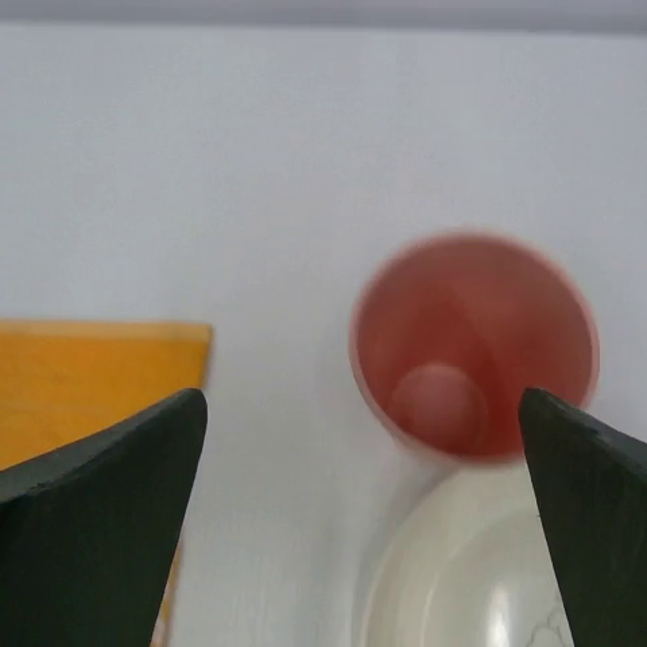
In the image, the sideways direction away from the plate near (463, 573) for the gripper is left.
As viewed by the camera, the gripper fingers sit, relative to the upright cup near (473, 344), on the left.
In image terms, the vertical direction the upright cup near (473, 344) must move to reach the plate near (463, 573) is down.
